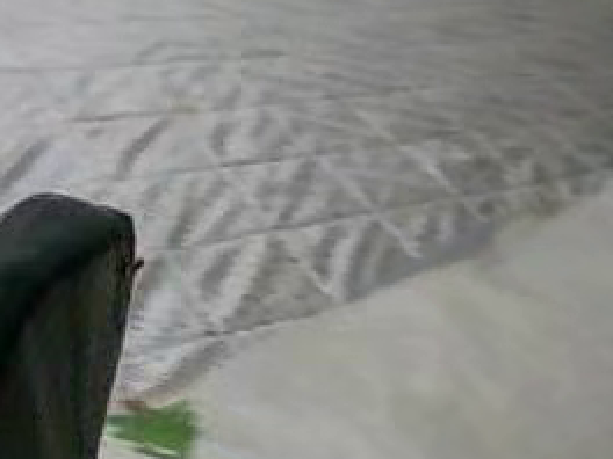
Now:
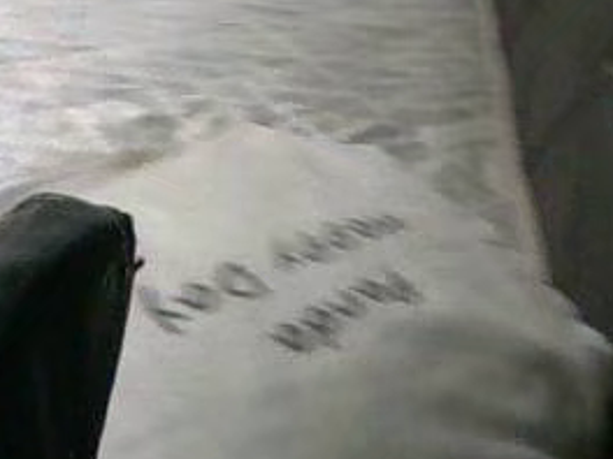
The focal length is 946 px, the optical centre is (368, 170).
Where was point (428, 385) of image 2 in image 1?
out of view
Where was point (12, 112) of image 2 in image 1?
[358, 146]
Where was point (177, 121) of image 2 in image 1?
[502, 166]
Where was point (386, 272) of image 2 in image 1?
out of view
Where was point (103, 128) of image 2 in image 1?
[442, 168]
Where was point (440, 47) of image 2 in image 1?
out of view
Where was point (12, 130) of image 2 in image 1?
[364, 164]
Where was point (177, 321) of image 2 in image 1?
out of view
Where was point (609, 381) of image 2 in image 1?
out of view
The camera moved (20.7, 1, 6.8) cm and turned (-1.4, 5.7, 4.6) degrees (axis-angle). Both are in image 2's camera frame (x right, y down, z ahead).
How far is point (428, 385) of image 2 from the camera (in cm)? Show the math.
Same point in image 1: out of view, so can't triangulate
Estimated depth ~ 43.5 cm
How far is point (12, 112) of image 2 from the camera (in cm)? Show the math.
Same point in image 1: (358, 146)
Lens distortion: small
Corrected for the turn = (358, 146) rotated by (1.4, -5.7, -4.6) degrees = (261, 127)
Shift in x = 261 - 12 = 249 px
Pixels from centre = 261 - 368 = -107 px
Depth = (focal length * move right - pixels from centre * move ahead) / shift = (946 * 20.7 - (-107) * 6.8) / 249 = (19582.2 - (-727.6)) / 249 = 20309.8 / 249 = 81.6 cm
